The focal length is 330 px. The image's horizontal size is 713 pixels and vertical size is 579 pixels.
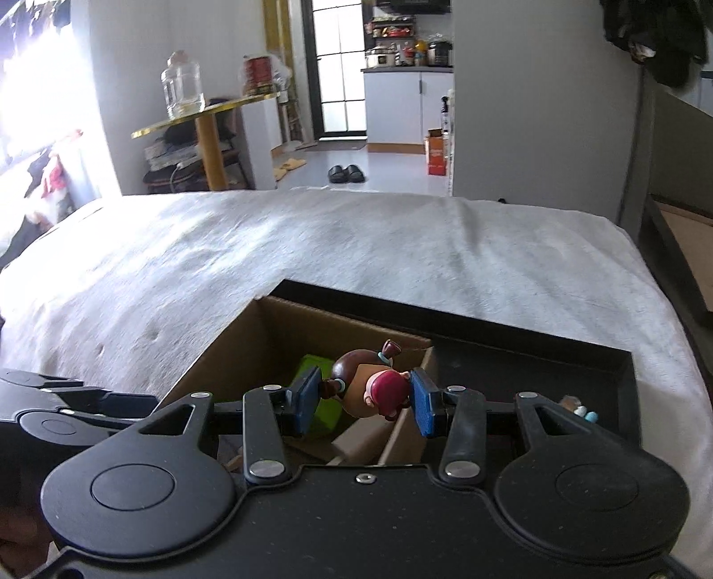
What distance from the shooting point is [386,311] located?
345 millimetres

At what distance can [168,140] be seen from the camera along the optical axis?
55.38 inches

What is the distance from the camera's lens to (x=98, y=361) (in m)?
0.327

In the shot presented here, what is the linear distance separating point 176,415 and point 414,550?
6.9cm

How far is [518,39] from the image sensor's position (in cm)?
96.3

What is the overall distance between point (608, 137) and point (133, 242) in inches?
69.85

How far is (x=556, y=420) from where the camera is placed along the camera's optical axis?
72 mm

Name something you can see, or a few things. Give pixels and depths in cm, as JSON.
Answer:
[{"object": "black box", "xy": [535, 348], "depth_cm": 29.5}]

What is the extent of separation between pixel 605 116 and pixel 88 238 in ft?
6.443

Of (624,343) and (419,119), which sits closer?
(624,343)

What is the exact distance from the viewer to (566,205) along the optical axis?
1343mm

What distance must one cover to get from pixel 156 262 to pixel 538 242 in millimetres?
670

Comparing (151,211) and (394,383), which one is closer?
(394,383)

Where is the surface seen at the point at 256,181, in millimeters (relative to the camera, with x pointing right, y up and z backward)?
(-626, 631, -1755)

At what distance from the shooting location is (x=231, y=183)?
1598 millimetres

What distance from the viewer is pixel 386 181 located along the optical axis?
2.009m

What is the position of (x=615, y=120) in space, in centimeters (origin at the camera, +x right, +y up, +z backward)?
(110.0, 76.0, -100.8)

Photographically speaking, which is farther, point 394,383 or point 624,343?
point 624,343
